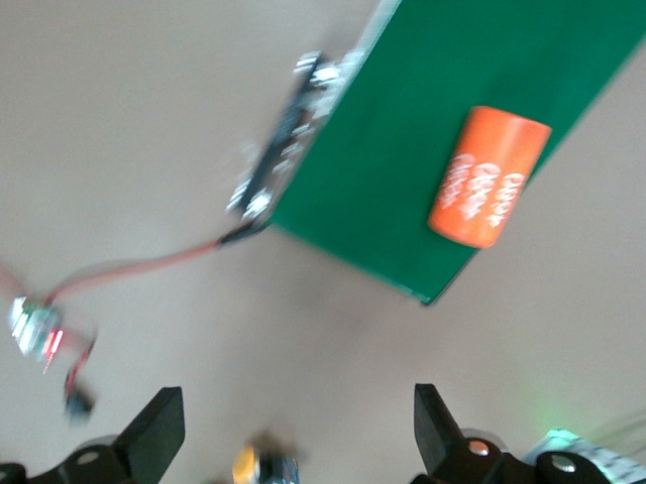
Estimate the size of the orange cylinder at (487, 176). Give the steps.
True size ≈ 8.6 cm
Edge pixels: (460, 242), (513, 114)
Size in the image = √((513 − 460)² + (242 − 114)²) = 139 px
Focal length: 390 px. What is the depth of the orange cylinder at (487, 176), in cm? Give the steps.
Depth = focal length × true size ÷ size in the image = 390 × 8.6 ÷ 139 = 24.1 cm
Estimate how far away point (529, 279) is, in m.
0.397
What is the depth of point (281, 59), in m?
0.300
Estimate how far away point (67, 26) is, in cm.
28.3
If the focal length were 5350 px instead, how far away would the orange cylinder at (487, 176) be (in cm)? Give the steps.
Depth = focal length × true size ÷ size in the image = 5350 × 8.6 ÷ 139 = 331.0 cm
